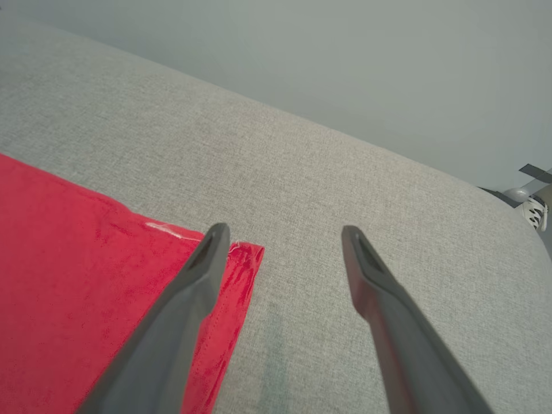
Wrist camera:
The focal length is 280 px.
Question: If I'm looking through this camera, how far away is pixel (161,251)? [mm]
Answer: It's about 191 millimeters away.

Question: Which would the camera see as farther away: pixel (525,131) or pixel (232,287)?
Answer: Pixel (525,131) sits farther back.

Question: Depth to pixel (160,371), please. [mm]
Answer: 60 millimeters, roughly.

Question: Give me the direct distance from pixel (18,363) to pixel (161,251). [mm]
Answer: Looks like 95 millimeters.

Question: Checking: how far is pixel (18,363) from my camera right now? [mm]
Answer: Its depth is about 147 millimeters.

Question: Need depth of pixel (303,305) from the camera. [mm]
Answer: Estimated at 202 millimeters.

